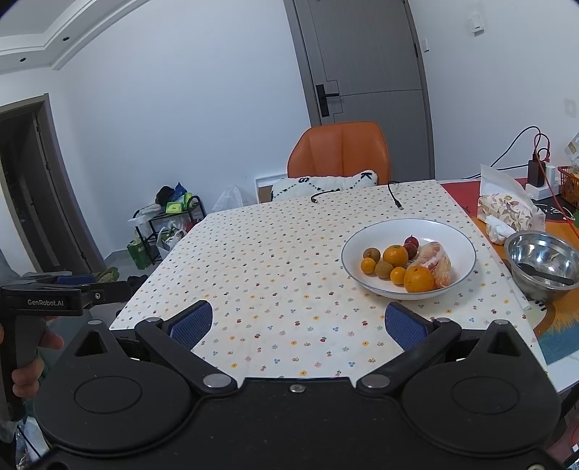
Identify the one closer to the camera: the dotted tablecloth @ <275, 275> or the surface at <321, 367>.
surface at <321, 367>
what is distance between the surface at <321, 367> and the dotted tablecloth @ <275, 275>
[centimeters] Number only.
20.8
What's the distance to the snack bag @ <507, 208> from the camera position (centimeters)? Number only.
38.5
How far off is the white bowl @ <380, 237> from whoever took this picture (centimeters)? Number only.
45.0
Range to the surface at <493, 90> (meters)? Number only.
0.799
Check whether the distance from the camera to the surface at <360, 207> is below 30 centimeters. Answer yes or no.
No.
